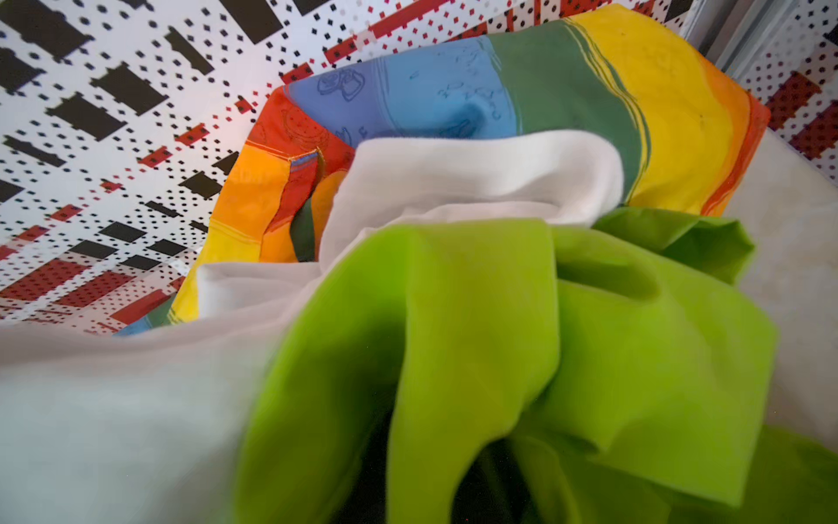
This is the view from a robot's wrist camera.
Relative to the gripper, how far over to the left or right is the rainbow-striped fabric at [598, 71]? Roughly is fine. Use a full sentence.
For the fingers to line up with the rainbow-striped fabric at [598, 71], the hand should shift 3 in to the right.
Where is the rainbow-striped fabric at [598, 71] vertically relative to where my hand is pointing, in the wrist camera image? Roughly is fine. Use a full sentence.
In the tool frame, the up-or-down offset from the tool line to the rainbow-striped fabric at [598, 71] is 4 in up.
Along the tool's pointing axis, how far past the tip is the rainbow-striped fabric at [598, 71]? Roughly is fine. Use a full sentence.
The rainbow-striped fabric at [598, 71] lies ahead of the gripper tips, along the gripper axis, by 4 in.
